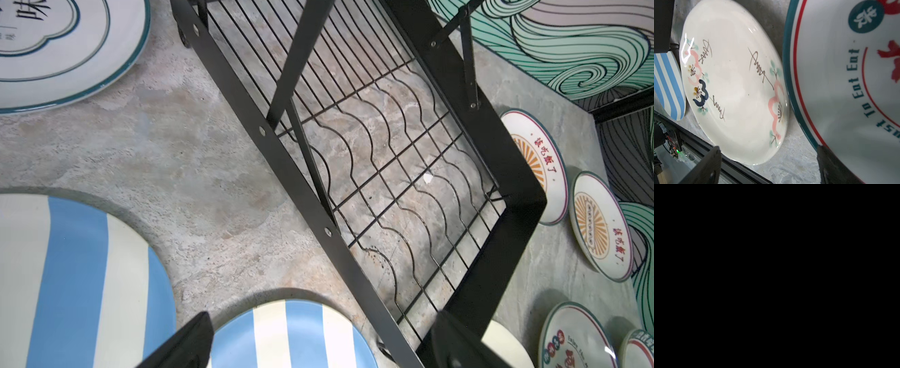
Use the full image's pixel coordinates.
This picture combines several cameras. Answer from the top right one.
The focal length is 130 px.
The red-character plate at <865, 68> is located 9.0 cm from the end effector's fingertips.
